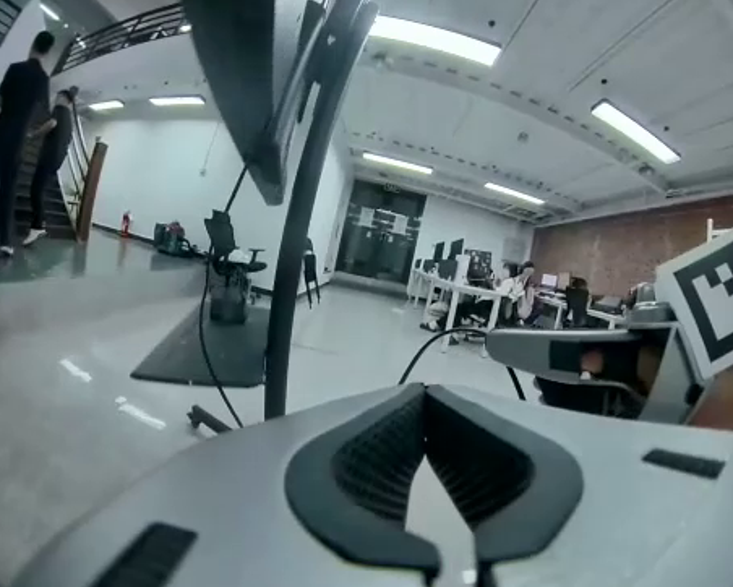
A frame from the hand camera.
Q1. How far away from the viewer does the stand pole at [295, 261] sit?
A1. about 0.55 meters

